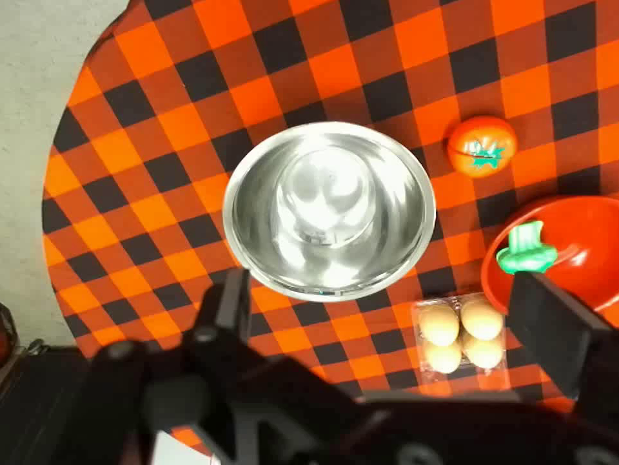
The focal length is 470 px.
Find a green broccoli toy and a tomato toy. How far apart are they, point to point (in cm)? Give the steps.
Green broccoli toy: pixel (527, 249), depth ≈ 52.5 cm
Tomato toy: pixel (481, 146), depth ≈ 44.8 cm
Gap in the image plane ≈ 12.9 cm
Depth gap = 52.5 − 44.8 = 7.7 cm
Straight-line distance = √(gap in the image plane² + depth gap²) = √(12.9² + 7.7²) = 15.0 cm
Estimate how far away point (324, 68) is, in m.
0.454
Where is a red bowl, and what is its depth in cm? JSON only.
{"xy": [610, 245], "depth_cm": 51.1}
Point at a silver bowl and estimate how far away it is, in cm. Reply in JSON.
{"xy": [327, 193], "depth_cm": 51.3}
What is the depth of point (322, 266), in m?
0.510
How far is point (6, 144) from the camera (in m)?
1.409
